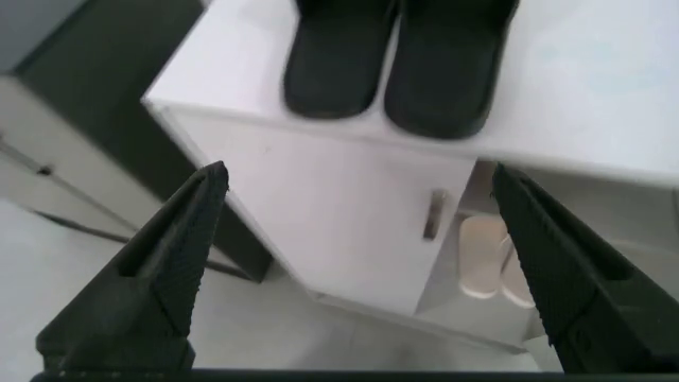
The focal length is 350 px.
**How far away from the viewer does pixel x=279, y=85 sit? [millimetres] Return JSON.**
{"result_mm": 327}

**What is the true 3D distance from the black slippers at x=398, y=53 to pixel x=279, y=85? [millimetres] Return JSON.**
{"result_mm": 114}

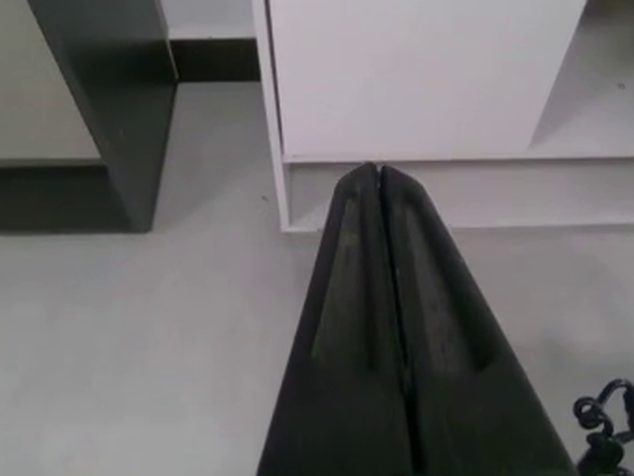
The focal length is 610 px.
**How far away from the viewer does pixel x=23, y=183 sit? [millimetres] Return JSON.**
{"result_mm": 761}

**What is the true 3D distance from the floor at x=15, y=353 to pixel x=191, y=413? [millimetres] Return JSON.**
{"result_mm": 218}

